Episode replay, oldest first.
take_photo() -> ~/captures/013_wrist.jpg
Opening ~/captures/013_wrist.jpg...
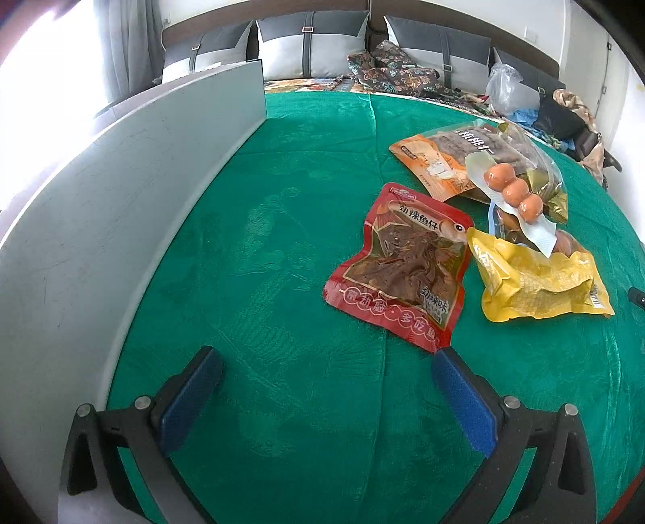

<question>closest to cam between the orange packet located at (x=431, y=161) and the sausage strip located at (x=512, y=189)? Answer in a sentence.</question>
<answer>It looks like the sausage strip is nearer.</answer>
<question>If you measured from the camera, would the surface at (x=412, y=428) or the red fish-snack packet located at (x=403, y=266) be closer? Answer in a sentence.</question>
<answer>The surface at (x=412, y=428) sits closer.</answer>
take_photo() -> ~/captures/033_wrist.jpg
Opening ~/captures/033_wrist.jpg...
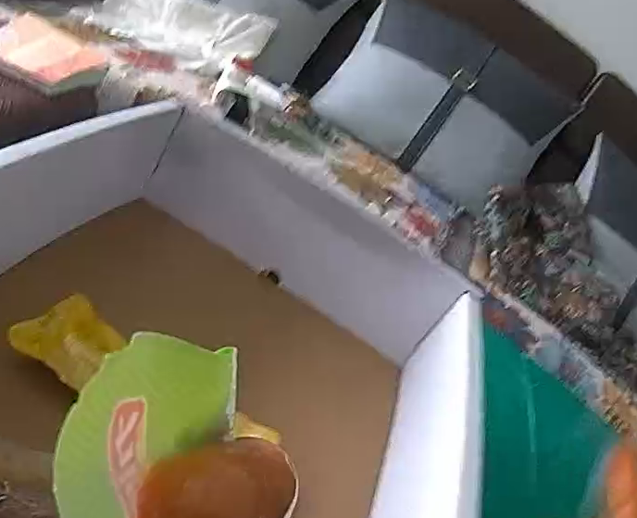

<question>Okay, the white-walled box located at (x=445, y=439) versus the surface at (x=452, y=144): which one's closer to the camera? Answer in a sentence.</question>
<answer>The white-walled box located at (x=445, y=439) is closer to the camera.</answer>
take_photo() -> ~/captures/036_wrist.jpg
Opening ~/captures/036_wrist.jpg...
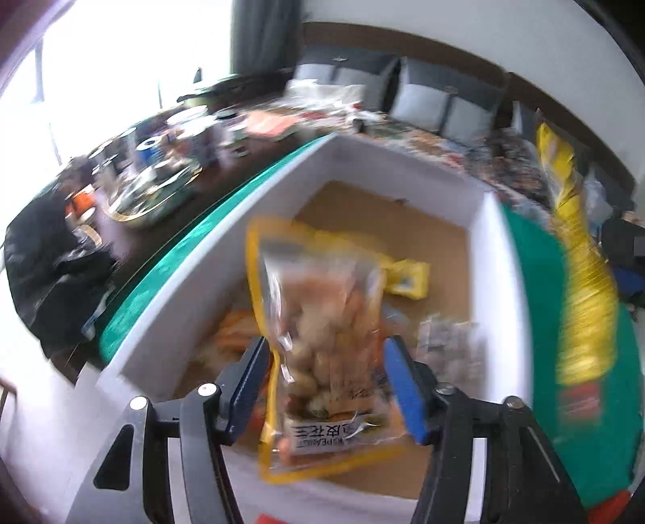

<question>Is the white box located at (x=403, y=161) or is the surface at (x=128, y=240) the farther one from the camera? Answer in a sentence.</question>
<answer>It would be the surface at (x=128, y=240).</answer>
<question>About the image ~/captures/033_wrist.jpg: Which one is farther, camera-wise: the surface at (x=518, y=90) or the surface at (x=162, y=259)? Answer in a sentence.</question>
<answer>The surface at (x=518, y=90) is farther.</answer>
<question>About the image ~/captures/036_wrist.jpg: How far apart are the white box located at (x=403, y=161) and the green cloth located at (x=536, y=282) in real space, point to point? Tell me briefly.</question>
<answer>About 353mm, straight-line.</answer>
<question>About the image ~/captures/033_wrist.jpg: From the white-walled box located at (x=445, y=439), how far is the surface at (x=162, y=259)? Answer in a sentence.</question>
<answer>It comes to 258mm.</answer>
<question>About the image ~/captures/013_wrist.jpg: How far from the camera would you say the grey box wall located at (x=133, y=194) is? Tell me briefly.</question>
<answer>111mm from the camera.</answer>
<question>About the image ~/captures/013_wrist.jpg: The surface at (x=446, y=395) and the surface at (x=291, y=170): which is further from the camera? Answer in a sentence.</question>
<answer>The more distant is the surface at (x=291, y=170).</answer>
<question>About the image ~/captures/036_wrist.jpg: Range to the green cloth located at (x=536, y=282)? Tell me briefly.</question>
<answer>Close to 359mm.</answer>
